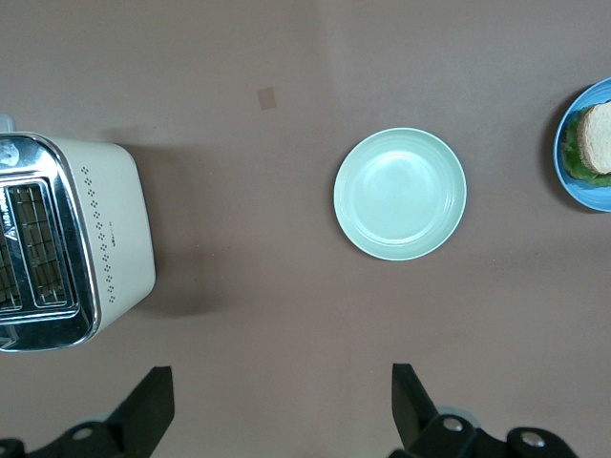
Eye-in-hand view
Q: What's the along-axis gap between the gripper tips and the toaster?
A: The toaster is 9.9 inches ahead.
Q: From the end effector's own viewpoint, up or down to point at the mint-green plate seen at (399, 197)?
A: I'd say up.
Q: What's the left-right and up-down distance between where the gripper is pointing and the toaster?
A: Approximately 9.9 inches to the left and 0.3 inches up.
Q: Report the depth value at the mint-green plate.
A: Looks like 22.4 inches.
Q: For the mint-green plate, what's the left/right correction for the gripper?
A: Maybe 5.9 inches to the right.
